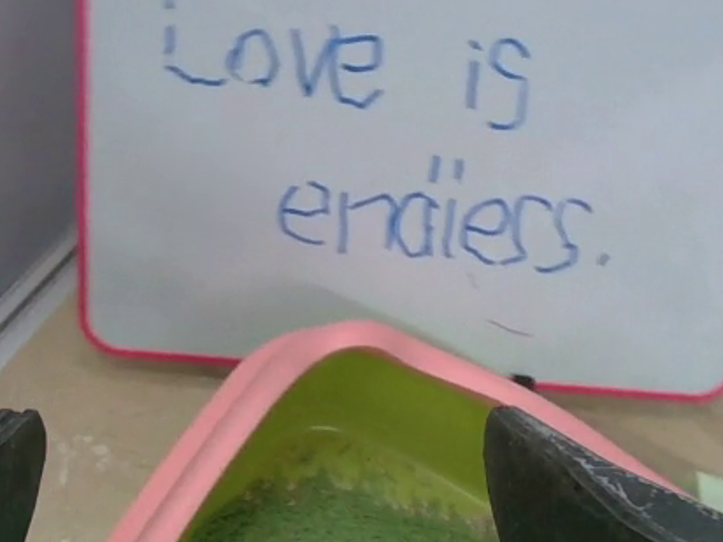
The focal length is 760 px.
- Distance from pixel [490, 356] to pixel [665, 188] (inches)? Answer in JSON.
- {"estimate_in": 5.6}
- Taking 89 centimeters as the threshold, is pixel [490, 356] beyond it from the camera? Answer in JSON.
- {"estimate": false}
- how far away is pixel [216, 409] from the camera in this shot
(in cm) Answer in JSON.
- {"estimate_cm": 37.7}
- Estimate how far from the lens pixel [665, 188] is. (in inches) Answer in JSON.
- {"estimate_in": 17.8}
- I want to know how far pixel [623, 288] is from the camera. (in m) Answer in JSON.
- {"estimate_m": 0.472}
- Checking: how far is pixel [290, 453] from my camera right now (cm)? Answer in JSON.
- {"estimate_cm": 46.5}
